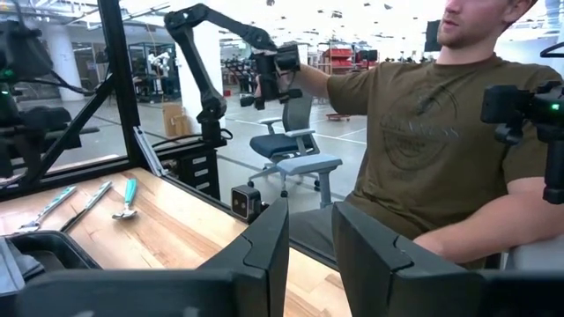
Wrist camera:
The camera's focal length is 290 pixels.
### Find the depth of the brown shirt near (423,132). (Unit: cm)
About 56.1 centimetres.

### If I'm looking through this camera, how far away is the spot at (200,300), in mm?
Approximately 36 millimetres.

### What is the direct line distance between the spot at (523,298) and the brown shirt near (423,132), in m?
They're about 0.584 metres apart.

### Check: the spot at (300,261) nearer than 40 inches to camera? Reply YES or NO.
YES.

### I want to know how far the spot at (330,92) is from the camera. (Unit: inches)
Around 28.5 inches.

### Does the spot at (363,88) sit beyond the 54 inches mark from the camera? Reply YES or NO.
NO.

